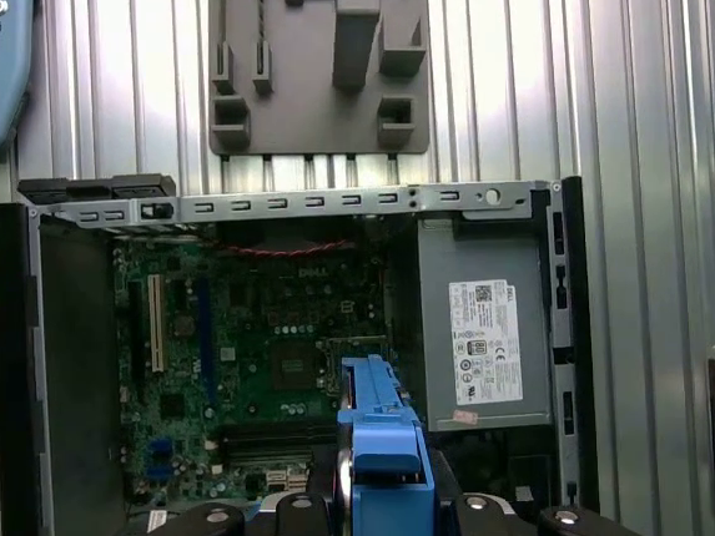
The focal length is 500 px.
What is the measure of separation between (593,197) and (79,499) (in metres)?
0.514

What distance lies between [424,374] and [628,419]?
11.26 inches

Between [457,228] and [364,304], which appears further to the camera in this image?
[364,304]

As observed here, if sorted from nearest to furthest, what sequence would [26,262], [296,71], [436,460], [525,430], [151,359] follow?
1. [436,460]
2. [26,262]
3. [525,430]
4. [151,359]
5. [296,71]

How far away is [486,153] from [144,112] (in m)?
0.329

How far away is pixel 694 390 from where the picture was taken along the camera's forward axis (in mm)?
484

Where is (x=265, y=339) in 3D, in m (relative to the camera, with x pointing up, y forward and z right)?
(-0.065, 0.444, -0.084)

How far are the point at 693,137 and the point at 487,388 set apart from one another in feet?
1.222

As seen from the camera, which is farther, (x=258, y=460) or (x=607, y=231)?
(x=607, y=231)

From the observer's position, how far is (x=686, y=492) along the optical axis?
1.573 feet

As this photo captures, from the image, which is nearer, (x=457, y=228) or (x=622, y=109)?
(x=457, y=228)

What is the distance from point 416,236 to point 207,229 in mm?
134

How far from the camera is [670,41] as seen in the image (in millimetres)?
498

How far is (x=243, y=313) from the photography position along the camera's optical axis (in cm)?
44.4

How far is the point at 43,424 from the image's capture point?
28.8 cm

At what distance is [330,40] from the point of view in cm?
46.9

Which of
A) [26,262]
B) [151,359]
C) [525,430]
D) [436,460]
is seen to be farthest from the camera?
[151,359]

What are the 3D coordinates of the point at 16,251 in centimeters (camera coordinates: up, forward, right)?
(1.0, 28.6, -20.2)

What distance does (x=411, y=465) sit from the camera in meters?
0.123

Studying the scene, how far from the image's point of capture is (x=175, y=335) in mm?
438

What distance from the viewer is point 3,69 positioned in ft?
1.385

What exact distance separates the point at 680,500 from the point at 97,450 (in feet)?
1.769

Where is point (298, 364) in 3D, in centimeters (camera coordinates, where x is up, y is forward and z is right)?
(-8.7, 44.4, -5.3)
